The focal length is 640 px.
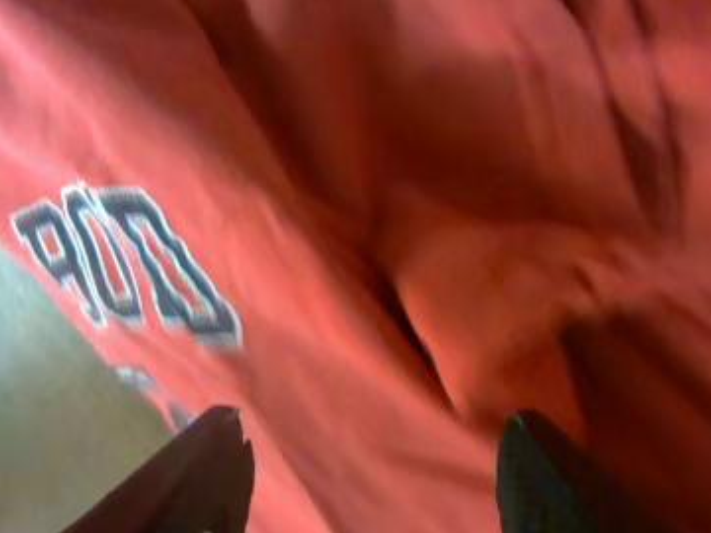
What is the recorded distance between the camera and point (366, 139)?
16.2cm

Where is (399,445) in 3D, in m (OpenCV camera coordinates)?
(0.010, 0.040, 0.145)

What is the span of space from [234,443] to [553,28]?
116mm

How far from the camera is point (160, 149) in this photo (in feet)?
0.474

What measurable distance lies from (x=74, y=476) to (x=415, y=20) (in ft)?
0.721

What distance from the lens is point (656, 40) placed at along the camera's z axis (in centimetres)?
14.0

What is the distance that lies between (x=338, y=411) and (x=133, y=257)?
0.068m

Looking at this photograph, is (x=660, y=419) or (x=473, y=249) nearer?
(x=473, y=249)

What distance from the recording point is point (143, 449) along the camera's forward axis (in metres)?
0.240

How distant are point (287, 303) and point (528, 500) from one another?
67mm

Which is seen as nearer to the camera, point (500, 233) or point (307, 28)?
point (500, 233)

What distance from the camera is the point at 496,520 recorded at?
0.469ft

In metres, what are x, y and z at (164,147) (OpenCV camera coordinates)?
(-0.043, -0.027, 0.144)

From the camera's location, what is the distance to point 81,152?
164 millimetres

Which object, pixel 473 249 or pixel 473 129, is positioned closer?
pixel 473 249

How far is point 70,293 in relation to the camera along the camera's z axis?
20.8cm

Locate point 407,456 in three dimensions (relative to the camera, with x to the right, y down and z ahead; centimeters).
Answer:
(1.2, 4.3, 14.6)

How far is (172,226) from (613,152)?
104mm

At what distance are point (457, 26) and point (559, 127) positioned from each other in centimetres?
3.6

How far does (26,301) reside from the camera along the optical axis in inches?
9.96

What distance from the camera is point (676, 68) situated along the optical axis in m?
0.141
